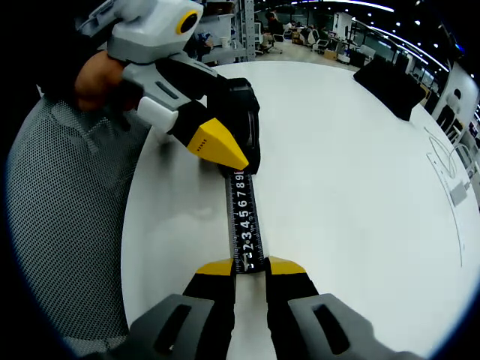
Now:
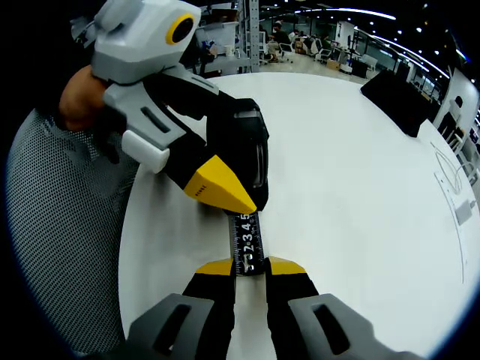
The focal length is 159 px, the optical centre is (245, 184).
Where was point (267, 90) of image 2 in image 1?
[262, 77]
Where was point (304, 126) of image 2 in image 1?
[296, 107]
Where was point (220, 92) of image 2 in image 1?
[218, 75]
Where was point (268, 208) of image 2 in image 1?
[264, 175]
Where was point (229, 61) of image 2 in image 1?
[226, 52]
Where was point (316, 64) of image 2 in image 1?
[313, 54]
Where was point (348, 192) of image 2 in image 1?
[338, 163]
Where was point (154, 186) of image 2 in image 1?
[159, 163]
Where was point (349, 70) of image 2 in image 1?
[347, 60]
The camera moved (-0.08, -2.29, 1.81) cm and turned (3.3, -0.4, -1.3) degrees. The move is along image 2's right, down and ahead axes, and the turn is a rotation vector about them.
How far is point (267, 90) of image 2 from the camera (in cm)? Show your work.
Match in image 1: (262, 77)
Lens distortion: too large to triangulate
Estimated depth ≈ 31.5 cm
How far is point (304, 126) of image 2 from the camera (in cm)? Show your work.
Match in image 1: (296, 107)
Lens distortion: too large to triangulate
Estimated depth ≈ 23.1 cm
